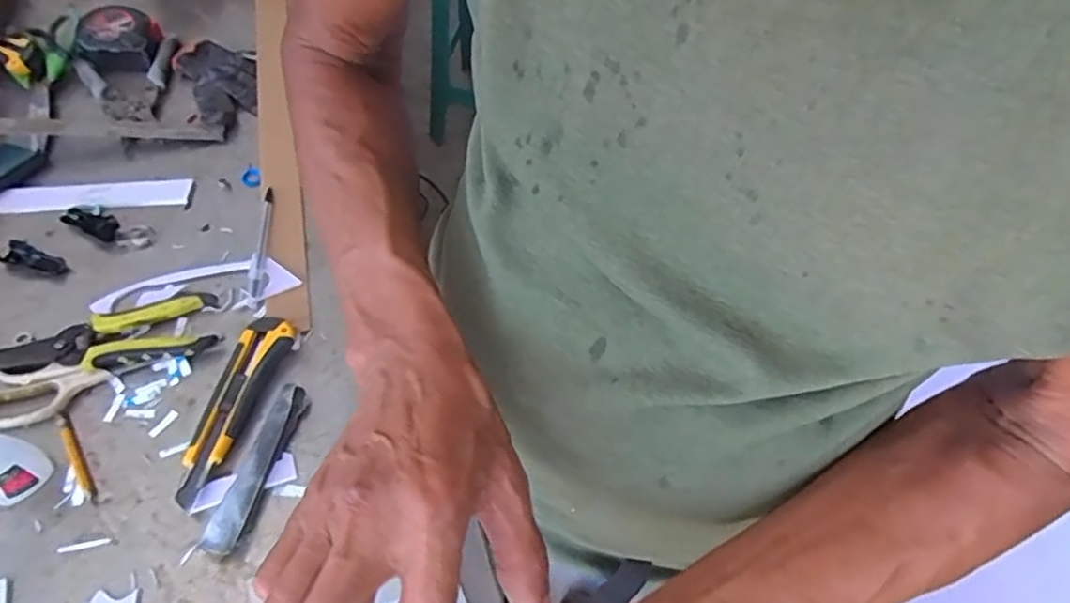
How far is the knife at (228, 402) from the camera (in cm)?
53.3
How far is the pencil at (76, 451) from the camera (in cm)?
51.0
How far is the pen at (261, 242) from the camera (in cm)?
63.1
